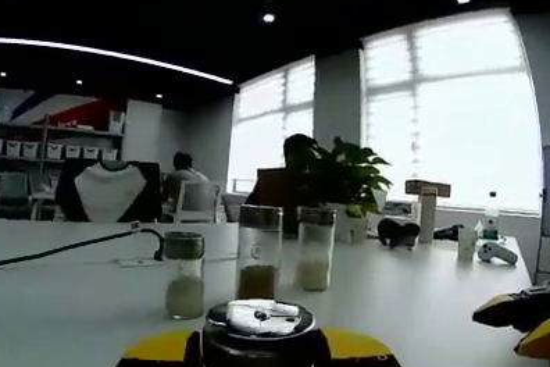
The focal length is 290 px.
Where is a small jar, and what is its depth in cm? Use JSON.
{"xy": [260, 221], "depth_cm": 34.3}
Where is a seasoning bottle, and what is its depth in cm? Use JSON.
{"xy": [257, 344], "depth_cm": 9.2}
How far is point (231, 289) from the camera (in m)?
0.405
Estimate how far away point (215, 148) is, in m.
4.812
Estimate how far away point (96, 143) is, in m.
4.358
